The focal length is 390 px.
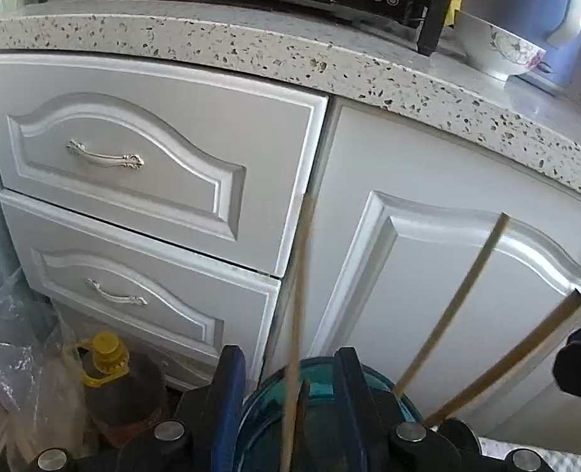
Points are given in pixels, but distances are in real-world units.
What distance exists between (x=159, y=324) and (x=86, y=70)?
365mm

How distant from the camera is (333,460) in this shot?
204 millimetres

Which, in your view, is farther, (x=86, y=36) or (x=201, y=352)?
(x=201, y=352)

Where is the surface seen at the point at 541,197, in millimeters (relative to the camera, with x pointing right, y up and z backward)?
(243, 42, -321)

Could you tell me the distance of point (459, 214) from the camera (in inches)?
14.31

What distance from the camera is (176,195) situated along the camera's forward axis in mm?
408

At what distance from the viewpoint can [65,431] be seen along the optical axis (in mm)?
449

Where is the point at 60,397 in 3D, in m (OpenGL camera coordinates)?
(-0.323, -0.219, -0.440)

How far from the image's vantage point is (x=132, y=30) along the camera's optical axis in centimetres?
30.7

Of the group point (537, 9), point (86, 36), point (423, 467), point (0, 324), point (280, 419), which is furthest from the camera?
point (537, 9)

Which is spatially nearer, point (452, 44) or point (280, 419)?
point (280, 419)

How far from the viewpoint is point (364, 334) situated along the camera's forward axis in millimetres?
501

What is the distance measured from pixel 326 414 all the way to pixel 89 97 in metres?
0.378

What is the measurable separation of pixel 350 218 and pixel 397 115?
0.124 m

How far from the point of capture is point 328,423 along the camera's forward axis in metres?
0.209

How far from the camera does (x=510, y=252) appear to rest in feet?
1.216

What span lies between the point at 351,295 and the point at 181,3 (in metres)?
0.407

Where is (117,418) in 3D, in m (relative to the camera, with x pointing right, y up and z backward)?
(-0.276, -0.285, -0.525)

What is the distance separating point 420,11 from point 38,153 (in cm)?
48.0

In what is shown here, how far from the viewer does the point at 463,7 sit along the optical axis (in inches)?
22.70

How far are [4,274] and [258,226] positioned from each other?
51.1 cm

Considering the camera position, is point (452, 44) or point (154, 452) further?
point (452, 44)

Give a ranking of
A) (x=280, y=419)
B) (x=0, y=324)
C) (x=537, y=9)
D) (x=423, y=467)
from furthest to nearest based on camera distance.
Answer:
(x=537, y=9)
(x=0, y=324)
(x=280, y=419)
(x=423, y=467)
